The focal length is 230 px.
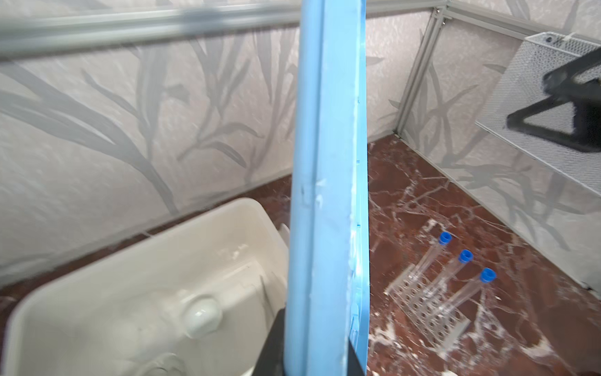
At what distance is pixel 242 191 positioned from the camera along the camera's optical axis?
2.209 feet

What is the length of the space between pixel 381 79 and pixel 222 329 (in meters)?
0.74

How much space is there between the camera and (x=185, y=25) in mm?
379

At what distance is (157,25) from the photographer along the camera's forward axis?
1.193 ft

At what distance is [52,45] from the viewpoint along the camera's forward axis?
32.2cm

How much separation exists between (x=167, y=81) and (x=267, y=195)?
0.33 meters

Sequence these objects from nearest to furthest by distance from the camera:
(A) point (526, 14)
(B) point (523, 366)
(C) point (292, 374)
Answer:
(C) point (292, 374) → (B) point (523, 366) → (A) point (526, 14)

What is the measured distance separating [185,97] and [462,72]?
0.73 m

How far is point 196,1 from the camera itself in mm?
393

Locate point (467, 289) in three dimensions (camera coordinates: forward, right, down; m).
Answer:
(0.487, 0.365, 0.207)

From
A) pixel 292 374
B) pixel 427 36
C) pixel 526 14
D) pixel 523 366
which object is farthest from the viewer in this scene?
pixel 427 36

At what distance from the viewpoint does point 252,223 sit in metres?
0.43

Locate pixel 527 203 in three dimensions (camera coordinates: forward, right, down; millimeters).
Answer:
(607, 622, 39)

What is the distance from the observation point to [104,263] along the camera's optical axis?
13.52 inches

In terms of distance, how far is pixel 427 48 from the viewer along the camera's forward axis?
701 millimetres

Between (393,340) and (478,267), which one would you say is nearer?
(393,340)

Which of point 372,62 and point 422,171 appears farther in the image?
point 422,171

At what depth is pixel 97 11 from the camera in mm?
343

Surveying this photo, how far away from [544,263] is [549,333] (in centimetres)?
16.6

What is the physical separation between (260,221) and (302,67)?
350mm

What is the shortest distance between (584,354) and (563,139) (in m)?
0.47

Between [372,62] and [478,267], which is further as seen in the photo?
[372,62]

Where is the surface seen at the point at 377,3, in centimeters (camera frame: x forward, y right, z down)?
(53.2, 18.0, -39.6)
